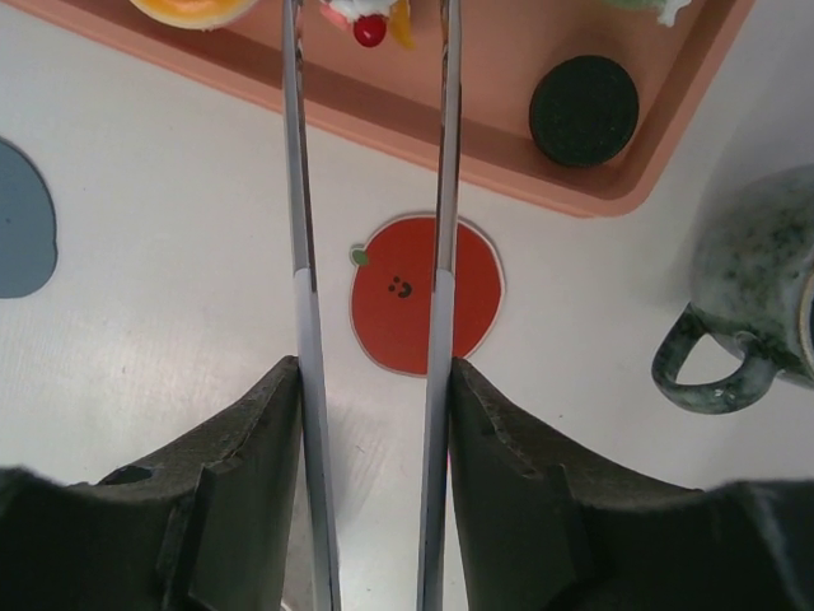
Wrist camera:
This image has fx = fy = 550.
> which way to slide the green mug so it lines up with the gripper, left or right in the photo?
left
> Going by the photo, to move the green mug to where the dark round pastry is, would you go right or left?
left
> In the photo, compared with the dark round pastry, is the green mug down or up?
down
